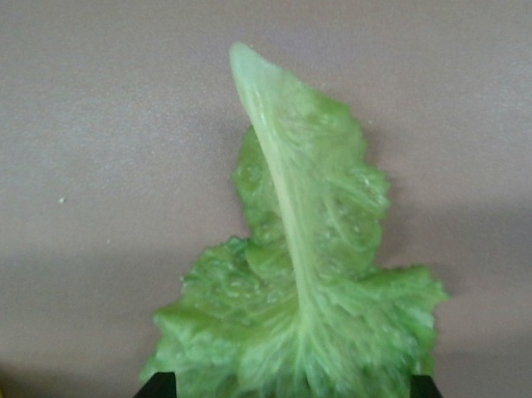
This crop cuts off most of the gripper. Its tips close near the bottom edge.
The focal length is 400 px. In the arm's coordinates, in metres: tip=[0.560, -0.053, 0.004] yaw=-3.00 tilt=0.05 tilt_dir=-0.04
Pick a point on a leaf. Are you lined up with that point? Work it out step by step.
Leaf: pixel (300, 329)
Spot straight below the gripper: (296, 384)
Offset right in the picture ≈ 0.003 m
Offset up in the picture ≈ 0.027 m
Picture right, in the arm's axes = (cos(yaw), sin(yaw)) = (cos(-3.00), sin(-3.00)) = (-0.990, -0.141)
Picture up, in the arm's axes = (-sin(yaw), cos(yaw)) = (0.141, -0.990)
Move = offset right · picture right + offset up · picture up = 0.003 · (-0.990, -0.141) + 0.027 · (0.141, -0.990) = (0.001, -0.027) m
Goal = tip + move = (0.560, -0.053) + (0.001, -0.027) = (0.561, -0.080) m
Length of the move = √(0.001² + (-0.027)²) = 0.027 m
Lined up (within 0.02 m)? 0.027 ≥ 0.02, so no
